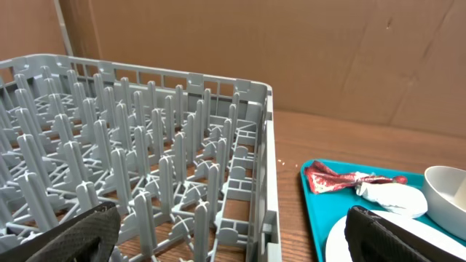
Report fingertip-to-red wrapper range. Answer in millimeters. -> 299 mm.
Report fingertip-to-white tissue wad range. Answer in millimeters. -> 322 mm.
